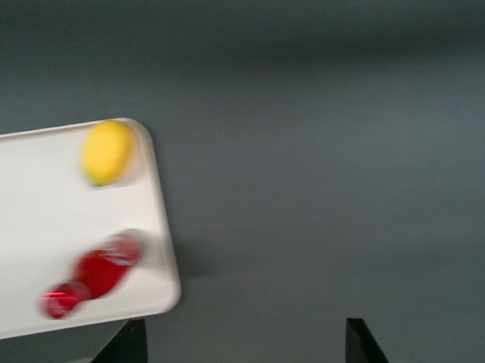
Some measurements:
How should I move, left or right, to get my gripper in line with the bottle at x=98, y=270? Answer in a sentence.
With respect to the fingers, the bottle at x=98, y=270 is located on the left.
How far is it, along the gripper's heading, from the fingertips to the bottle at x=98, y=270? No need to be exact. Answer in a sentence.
The fingertips would come level with the bottle at x=98, y=270 after a forward move of 0.20 m.
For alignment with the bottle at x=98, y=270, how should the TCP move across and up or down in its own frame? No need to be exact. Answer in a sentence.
The gripper should go 0.17 m to the left and 0.04 m down.
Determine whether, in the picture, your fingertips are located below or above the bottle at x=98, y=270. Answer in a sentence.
In the picture, the fingertips are below the bottle at x=98, y=270.
